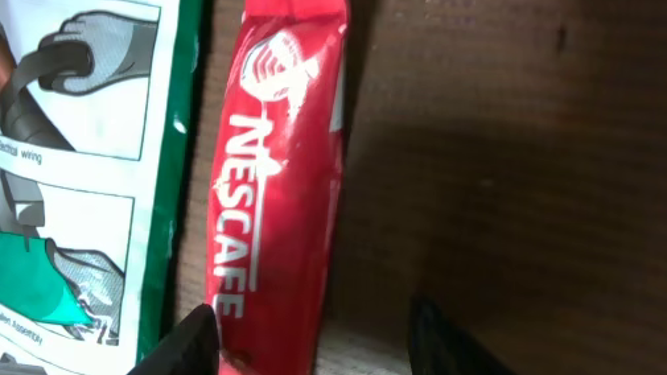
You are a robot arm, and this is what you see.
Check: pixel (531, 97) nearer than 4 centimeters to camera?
No

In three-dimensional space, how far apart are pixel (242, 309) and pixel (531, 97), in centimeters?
7.7 centimeters

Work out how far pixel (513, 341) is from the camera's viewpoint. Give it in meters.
Approximately 0.094 meters.

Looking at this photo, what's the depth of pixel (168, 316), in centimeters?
About 11.7 centimeters from the camera.

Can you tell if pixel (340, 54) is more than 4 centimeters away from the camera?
Yes

